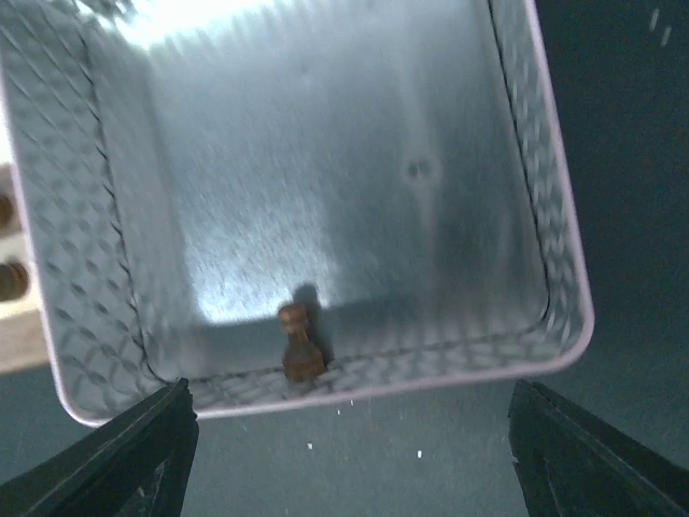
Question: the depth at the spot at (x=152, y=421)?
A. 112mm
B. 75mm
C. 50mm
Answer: B. 75mm

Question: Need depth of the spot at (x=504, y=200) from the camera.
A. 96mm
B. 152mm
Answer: B. 152mm

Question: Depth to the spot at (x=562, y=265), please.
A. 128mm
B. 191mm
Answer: A. 128mm

